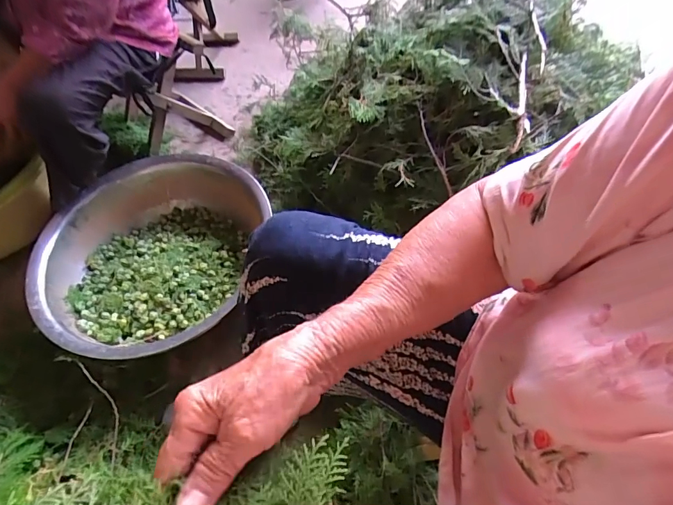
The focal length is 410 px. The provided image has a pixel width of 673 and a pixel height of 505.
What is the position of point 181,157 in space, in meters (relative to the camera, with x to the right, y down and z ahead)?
(-0.330, -0.201, 0.874)

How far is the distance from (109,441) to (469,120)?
2.598 feet

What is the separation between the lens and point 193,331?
666mm

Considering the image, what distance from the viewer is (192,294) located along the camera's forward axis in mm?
795

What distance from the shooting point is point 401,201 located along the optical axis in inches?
27.69

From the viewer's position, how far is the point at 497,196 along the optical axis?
11.78 inches

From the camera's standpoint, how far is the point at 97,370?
769mm

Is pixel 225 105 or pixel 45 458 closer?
pixel 45 458

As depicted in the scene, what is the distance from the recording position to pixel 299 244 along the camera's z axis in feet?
1.38

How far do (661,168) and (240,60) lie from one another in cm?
132.8

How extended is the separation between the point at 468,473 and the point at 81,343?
2.050ft

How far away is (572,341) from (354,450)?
454 millimetres

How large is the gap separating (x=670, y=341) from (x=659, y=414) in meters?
0.03

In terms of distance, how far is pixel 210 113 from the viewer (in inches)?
44.66

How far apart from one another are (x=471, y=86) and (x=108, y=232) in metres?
0.79

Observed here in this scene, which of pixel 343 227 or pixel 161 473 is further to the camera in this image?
pixel 343 227

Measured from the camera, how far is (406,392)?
43.4 centimetres

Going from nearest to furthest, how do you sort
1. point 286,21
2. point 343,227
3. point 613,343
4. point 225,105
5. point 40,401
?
point 613,343, point 343,227, point 40,401, point 286,21, point 225,105

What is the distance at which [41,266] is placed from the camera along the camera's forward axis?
2.457 feet

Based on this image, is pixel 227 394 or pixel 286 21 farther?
pixel 286 21

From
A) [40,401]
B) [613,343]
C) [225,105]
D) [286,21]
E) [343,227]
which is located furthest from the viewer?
[225,105]

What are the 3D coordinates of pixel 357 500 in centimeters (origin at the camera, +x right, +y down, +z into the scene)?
(3.0, 35.2, 58.5)

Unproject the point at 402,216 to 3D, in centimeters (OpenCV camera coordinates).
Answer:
(11.2, -6.1, 70.2)
